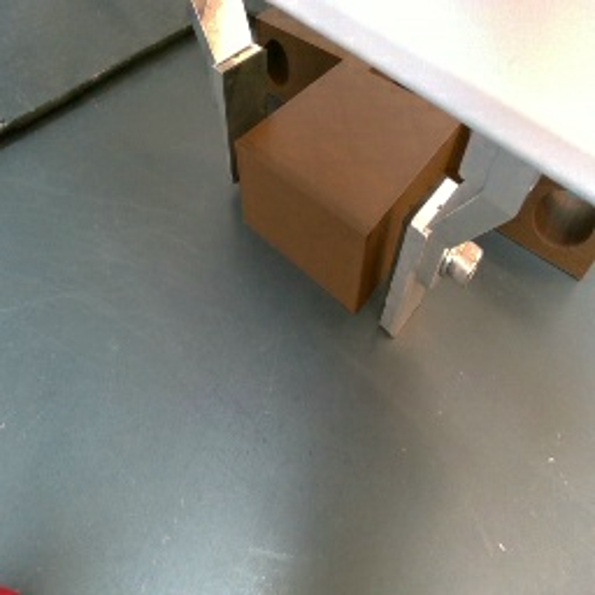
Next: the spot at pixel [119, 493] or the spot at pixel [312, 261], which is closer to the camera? spot at pixel [119, 493]
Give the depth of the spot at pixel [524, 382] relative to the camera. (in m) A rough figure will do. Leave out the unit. 0.12
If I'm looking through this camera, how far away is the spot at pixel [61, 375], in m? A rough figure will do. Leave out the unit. 0.12
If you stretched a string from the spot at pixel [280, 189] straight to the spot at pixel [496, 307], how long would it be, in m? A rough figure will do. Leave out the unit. 0.09
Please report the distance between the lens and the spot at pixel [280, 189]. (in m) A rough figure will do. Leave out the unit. 0.13
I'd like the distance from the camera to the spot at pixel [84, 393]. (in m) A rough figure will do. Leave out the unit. 0.12
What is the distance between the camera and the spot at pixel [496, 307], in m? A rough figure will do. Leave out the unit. 0.14
